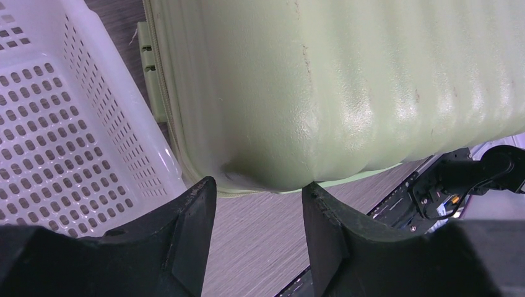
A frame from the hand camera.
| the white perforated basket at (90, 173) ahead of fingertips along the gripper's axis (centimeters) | 7.6 |
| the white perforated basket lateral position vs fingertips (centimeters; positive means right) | -17.7 |
